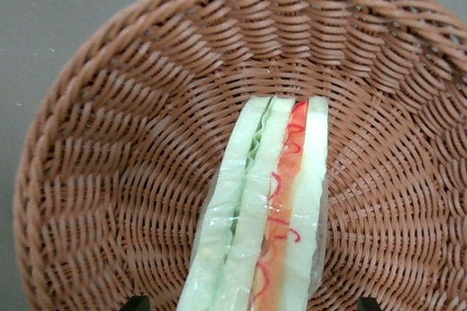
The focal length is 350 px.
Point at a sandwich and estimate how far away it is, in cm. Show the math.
Pixel: (262, 258)
Edges: (195, 238), (316, 262)
Size in the image = √((316 - 195)² + (262 - 238)²) = 123 px
Actual size ≈ 5.1 cm
Distance from the camera = focal length · actual size / size in the image = 350 · 5.1 / 123 = 14.5 cm
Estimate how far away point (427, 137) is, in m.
0.218
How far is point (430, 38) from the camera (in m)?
0.167
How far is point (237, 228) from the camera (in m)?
0.144
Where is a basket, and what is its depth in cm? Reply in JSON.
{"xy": [443, 195], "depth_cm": 22.3}
